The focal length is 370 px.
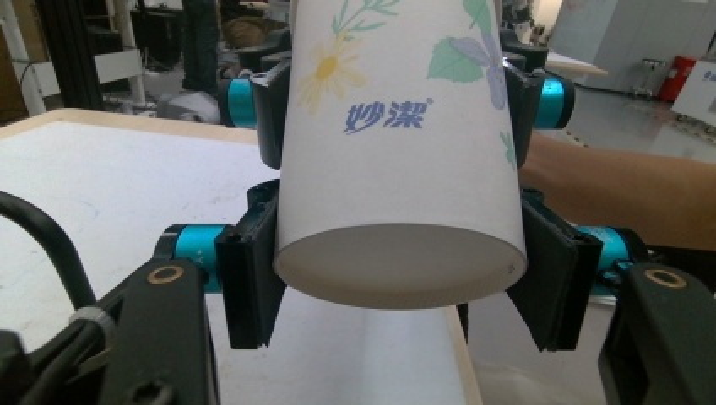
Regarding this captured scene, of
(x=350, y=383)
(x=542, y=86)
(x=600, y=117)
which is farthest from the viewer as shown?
(x=600, y=117)

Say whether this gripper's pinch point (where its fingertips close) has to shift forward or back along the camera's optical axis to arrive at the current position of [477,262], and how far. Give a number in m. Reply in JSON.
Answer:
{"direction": "back", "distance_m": 0.035}

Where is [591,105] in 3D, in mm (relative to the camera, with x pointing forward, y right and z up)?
(3968, 2547, 1061)

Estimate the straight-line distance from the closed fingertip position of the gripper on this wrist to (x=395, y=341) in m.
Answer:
0.16

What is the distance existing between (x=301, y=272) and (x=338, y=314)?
18.4 centimetres

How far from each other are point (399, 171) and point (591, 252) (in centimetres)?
4.2

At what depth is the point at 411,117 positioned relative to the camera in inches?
2.79

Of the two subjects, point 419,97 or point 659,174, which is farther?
point 659,174

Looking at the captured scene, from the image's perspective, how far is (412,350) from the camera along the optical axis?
24.0 cm

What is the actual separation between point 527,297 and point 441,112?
0.05m

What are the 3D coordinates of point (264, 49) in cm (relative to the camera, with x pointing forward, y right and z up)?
(14.0, -3.6, 5.9)

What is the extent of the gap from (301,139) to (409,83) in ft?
0.09

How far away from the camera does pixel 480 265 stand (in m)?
0.08

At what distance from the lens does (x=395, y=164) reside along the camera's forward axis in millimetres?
69

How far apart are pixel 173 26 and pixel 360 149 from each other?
10.885ft

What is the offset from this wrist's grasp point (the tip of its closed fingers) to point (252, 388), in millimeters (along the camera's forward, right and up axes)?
(89, -68, -96)

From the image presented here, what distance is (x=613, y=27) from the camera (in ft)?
13.29

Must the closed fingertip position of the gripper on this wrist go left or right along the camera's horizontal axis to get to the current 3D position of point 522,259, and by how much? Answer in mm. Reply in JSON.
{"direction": "right", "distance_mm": 25}

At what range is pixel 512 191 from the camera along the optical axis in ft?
0.26

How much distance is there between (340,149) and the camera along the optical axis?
7.3 cm

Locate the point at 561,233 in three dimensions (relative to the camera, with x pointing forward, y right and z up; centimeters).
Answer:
(7.6, 4.3, -0.7)

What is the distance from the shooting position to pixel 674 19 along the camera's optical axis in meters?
3.94

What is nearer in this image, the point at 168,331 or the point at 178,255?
the point at 168,331

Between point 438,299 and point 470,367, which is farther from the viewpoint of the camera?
point 470,367

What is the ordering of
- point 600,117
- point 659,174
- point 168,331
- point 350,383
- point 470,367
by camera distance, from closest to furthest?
point 168,331 < point 350,383 < point 470,367 < point 659,174 < point 600,117

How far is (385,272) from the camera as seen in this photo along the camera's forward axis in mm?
84

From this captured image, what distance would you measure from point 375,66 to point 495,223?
1.57 inches
